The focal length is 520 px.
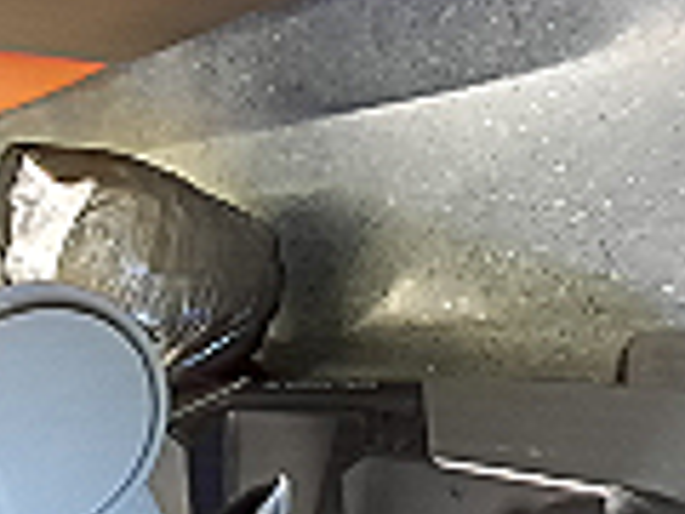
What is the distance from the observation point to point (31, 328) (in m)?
0.246

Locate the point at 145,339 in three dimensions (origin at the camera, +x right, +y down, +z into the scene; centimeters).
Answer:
(-10.5, 4.5, 28.3)

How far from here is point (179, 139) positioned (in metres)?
0.845

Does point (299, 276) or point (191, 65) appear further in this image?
point (191, 65)

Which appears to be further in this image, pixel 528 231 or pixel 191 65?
pixel 191 65

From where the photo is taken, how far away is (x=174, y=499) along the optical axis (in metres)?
0.497

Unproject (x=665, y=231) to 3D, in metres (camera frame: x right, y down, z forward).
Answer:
(0.289, -0.023, 0.443)

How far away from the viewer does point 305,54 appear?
667mm

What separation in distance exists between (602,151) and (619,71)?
0.072 meters

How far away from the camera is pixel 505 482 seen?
0.282 m

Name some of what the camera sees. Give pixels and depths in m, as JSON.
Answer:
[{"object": "trash bag", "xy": [162, 254], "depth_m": 0.499}]

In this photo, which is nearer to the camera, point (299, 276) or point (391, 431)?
point (391, 431)

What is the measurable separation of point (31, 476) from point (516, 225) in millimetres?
451

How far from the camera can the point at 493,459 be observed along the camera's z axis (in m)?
0.297

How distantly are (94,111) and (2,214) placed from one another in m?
0.504

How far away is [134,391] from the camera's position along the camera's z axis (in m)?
0.272

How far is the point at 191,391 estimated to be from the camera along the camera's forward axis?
0.570 m

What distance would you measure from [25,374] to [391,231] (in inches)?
17.27
